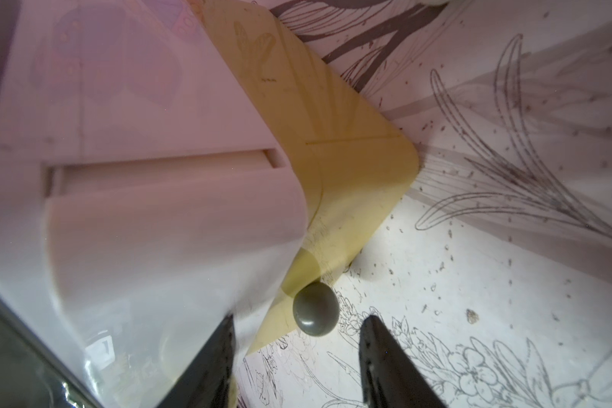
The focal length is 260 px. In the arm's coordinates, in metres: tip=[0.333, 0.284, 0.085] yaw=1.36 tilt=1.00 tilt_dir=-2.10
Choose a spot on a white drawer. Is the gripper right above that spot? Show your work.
White drawer: pixel (137, 217)
Where the gripper would land: (420, 272)
Gap right in the picture: about 0.002 m
Gap up in the picture: about 0.049 m
Picture right, in the arm's axes = (cos(yaw), sin(yaw)) = (cos(1.36), sin(1.36)) = (0.209, 0.978)
Picture up, in the arm's axes = (-sin(yaw), cos(yaw)) = (-0.978, 0.209)
Move = gap right * picture right + gap up * picture up = 0.002 * (0.209, 0.978) + 0.049 * (-0.978, 0.209) = (-0.048, 0.012) m
Goal = tip + move = (0.333, 0.284) + (-0.048, 0.012) = (0.285, 0.296) m
Distance to move = sqrt((-0.048)^2 + 0.012^2) = 0.049 m
Lined up (within 0.02 m)? 0.049 >= 0.02, so no
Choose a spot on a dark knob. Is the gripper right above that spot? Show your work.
Dark knob: pixel (315, 309)
Where the gripper would land: (420, 272)
Gap right in the picture: about -0.036 m
Gap up in the picture: about -0.026 m
Picture right, in the arm's axes = (cos(yaw), sin(yaw)) = (cos(1.36), sin(1.36)) = (0.209, 0.978)
Picture up, in the arm's axes = (-sin(yaw), cos(yaw)) = (-0.978, 0.209)
Move = gap right * picture right + gap up * picture up = -0.036 * (0.209, 0.978) + (-0.026) * (-0.978, 0.209) = (0.018, -0.041) m
Goal = tip + move = (0.333, 0.284) + (0.018, -0.041) = (0.351, 0.243) m
Distance to move = sqrt(0.018^2 + (-0.041)^2) = 0.045 m
Lined up (within 0.02 m)? 0.045 >= 0.02, so no
